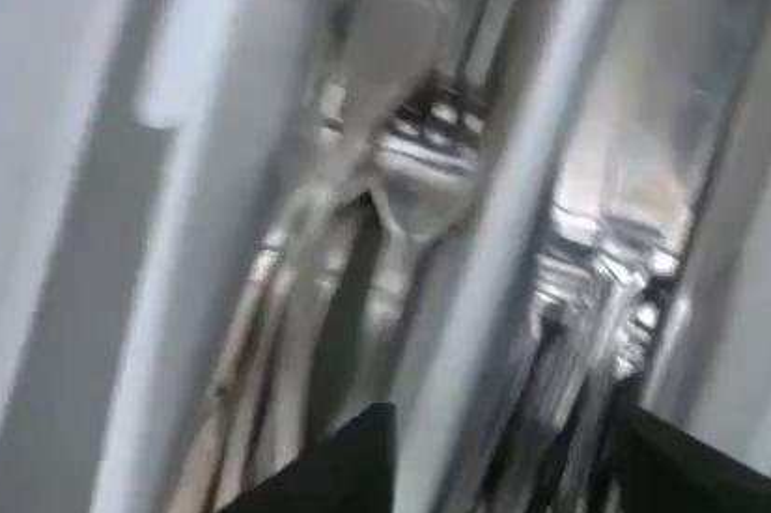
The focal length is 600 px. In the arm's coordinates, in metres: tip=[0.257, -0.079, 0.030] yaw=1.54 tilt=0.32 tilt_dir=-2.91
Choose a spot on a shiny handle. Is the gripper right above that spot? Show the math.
Shiny handle: at (557, 379)
Going straight down, the gripper lands at: (507, 402)
Offset right in the picture ≈ 0.011 m
Offset up in the picture ≈ 0.005 m
Picture right, in the arm's axes = (cos(yaw), sin(yaw)) = (cos(1.54), sin(1.54)) = (0.031, 1.000)
Picture up, in the arm's axes = (-sin(yaw), cos(yaw)) = (-1.000, 0.031)
Move = offset right · picture right + offset up · picture up = 0.011 · (0.031, 1.000) + 0.005 · (-1.000, 0.031) = (-0.005, 0.011) m
Target = tip + move = (0.257, -0.079) + (-0.005, 0.011) = (0.252, -0.068) m
Length of the move = √((-0.005)² + 0.011²) = 0.012 m
Lined up (within 0.02 m)? 0.012 < 0.02, so yes
